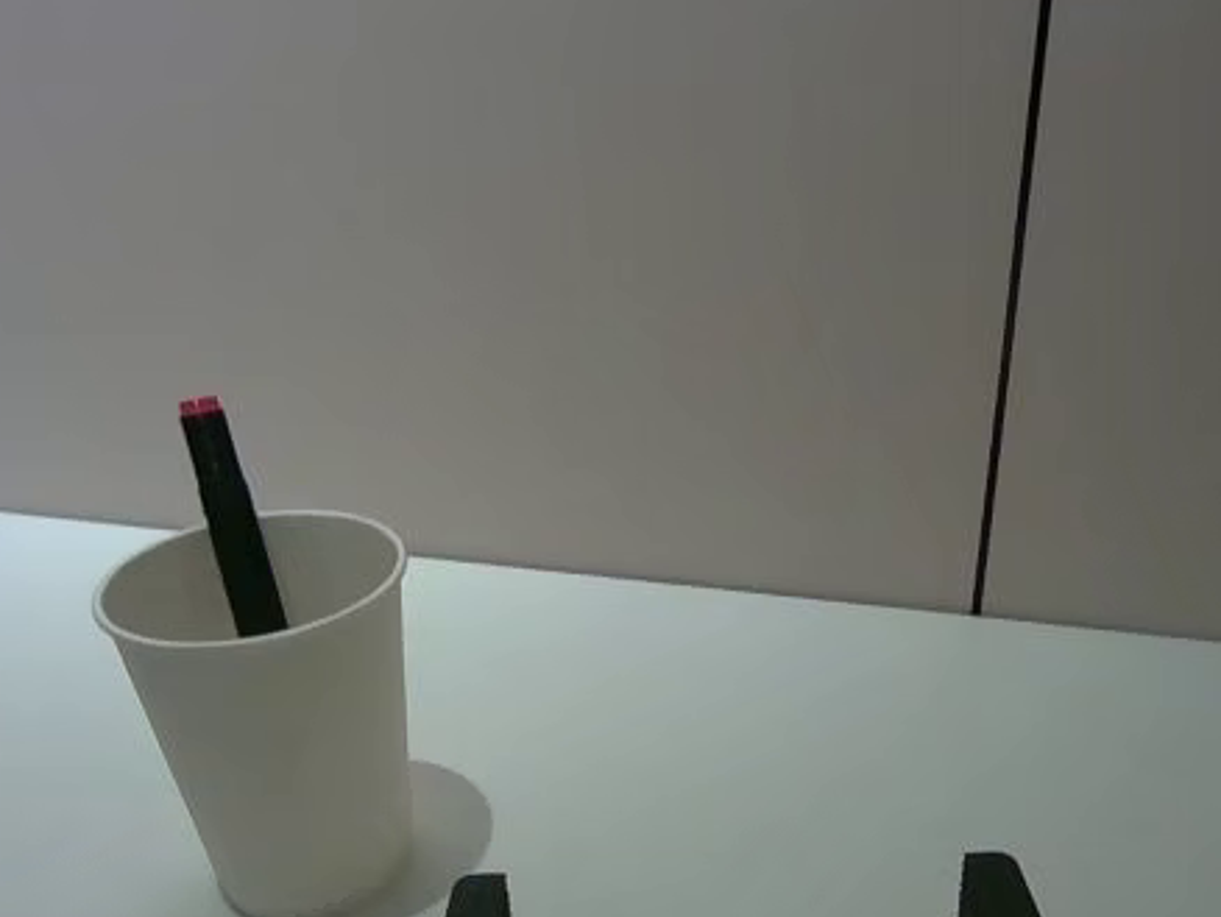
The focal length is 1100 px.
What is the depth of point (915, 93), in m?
0.425
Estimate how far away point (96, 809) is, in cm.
41.3
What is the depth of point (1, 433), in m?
0.629
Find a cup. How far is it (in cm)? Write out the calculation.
Pixel: (271, 714)
Edge pixels: (147, 719), (404, 716)
Size in the image = √((404 − 147)² + (719 − 716)²) = 257 px
Actual size ≈ 7.3 cm
Distance = focal length × actual size ÷ size in the image = 1100 × 7.3 ÷ 257 = 31.2 cm
